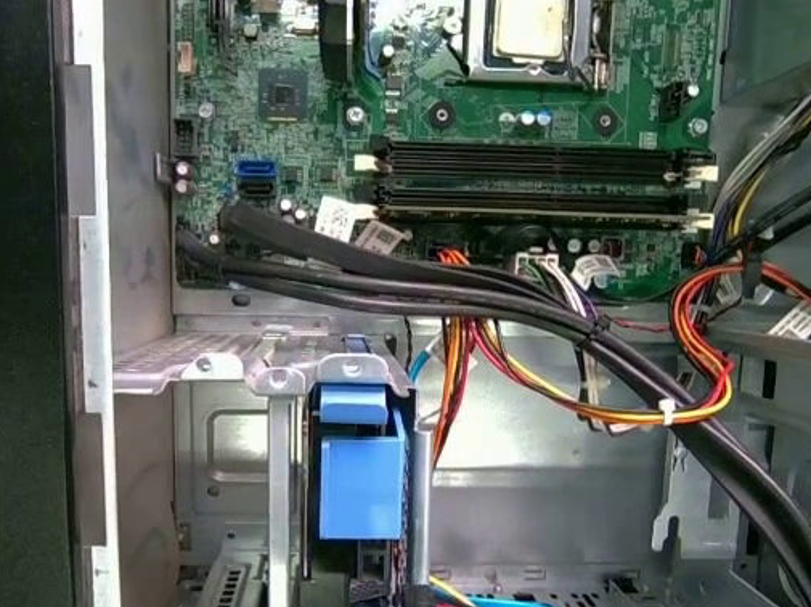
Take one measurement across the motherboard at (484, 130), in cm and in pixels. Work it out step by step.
Actual span ~ 24.1 cm
Endpoints: (175, 130), (710, 130)
Apparent span = 710 - 175 = 535 px
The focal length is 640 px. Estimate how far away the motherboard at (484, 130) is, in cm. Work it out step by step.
Depth = focal length * actual span / apparent span = 640 * 24.1 / 535 = 28.8 cm
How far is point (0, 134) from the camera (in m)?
0.131
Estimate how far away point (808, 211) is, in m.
0.306
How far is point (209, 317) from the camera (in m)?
0.305
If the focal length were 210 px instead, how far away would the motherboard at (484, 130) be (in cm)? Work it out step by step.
Depth = focal length * actual span / apparent span = 210 * 24.1 / 535 = 9.5 cm
